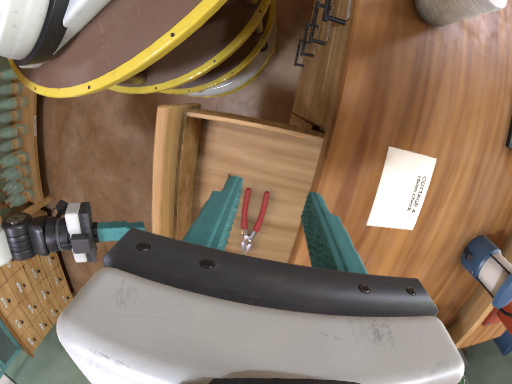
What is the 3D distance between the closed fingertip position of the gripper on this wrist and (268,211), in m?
0.365

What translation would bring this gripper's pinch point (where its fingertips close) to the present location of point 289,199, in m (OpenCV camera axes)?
(0.062, 0.012, 0.348)

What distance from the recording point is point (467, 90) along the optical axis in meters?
0.238

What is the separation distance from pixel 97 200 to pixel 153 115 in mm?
731

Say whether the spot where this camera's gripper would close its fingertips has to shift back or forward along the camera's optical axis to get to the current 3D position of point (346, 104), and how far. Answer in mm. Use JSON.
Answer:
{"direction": "forward", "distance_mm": 85}

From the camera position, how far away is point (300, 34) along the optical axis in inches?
37.71

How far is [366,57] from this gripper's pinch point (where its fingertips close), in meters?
0.222

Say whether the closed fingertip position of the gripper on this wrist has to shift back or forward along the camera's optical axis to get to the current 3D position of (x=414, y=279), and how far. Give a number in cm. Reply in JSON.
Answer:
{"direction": "back", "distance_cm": 11.0}

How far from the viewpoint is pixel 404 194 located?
1.003 ft

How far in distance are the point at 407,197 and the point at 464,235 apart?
0.185 metres

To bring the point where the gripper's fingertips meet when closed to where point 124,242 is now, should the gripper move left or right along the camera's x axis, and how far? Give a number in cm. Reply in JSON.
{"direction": "left", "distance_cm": 5.4}

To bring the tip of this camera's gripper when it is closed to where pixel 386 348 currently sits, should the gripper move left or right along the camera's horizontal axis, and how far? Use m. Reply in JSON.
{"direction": "right", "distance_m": 0.019}

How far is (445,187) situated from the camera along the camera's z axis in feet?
0.974

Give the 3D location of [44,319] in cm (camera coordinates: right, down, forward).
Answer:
(-179.7, 108.3, 125.4)

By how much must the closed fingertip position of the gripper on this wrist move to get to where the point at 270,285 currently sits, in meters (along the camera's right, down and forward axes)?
(-0.009, 0.021, -0.121)

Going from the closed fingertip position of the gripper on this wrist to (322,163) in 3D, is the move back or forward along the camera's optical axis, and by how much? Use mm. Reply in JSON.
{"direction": "forward", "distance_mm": 118}

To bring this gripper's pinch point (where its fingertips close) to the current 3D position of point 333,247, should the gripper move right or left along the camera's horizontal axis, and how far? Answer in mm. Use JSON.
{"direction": "right", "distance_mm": 24}

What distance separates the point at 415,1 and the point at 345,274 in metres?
0.367

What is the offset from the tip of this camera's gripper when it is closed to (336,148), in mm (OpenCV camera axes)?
(90, -61, 107)

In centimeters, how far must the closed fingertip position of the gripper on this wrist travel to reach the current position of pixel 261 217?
35.8
